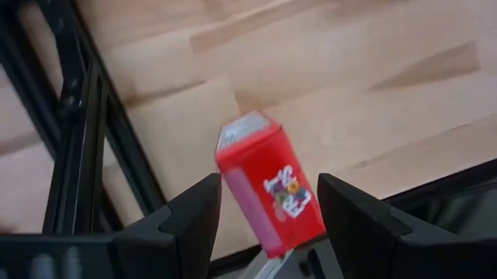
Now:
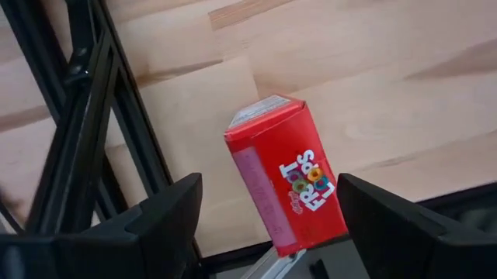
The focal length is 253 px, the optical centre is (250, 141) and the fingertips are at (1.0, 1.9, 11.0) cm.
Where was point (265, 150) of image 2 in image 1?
[251, 169]
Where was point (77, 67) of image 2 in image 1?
[70, 99]
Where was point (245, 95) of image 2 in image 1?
[228, 111]
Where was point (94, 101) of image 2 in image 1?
[89, 132]
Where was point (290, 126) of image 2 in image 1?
[270, 147]
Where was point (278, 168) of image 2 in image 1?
[263, 182]
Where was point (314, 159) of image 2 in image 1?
[292, 173]
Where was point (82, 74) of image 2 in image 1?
[76, 106]
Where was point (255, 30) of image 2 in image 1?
[233, 52]
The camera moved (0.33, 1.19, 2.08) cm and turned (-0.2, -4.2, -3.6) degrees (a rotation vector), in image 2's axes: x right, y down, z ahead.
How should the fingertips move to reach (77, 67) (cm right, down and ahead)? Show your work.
Match in image 1: (70, 99)
Lens distortion: small
With the camera's turn undone = (70, 99) rotated by (0.2, 4.2, 3.6) degrees = (99, 90)
Shift in y = 90 - 67 = 23 px
Pixels from centre = 90 - 141 = -51 px
Depth = (focal length * move down - pixels from centre * move ahead) / shift = (253 * 1.19 - (-51) * 2.08) / 23 = (301.07 - (-106.08)) / 23 = 407.15 / 23 = 17.7 cm
Right of the camera ≈ -12.3 cm
Down from the camera ≈ -5.3 cm
From the fingertips = (right, down, depth) - fingertips = (-12.3, -5.3, 17.7) - (1.0, 1.9, 11.0) = (-13.3, -7.2, 6.7) cm
Between the fingers? no
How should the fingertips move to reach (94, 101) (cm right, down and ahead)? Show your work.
Match in image 1: (89, 132)
Lens distortion: small
With the camera's turn undone = (89, 132) rotated by (0.2, 4.2, 3.6) degrees = (115, 122)
Shift in x = 115 - 94 = 21 px
Pixels from centre = 115 - 250 = -135 px
Depth = (focal length * move right - pixels from centre * move ahead) / shift = (253 * 0.33 - (-135) * 2.08) / 21 = (83.49 - (-280.8)) / 21 = 364.29 / 21 = 17.3 cm
Right of the camera = (x - centre x) * depth / focal length = (94 - 250) * 17.3 / 253 = -10.7 cm
Down from the camera = (y - centre y) * depth / focal length = (101 - 141) * 17.3 / 253 = -2.7 cm
From the fingertips = (right, down, depth) - fingertips = (-10.7, -2.7, 17.3) - (1.0, 1.9, 11.0) = (-11.7, -4.6, 6.3) cm
Between the fingers? no
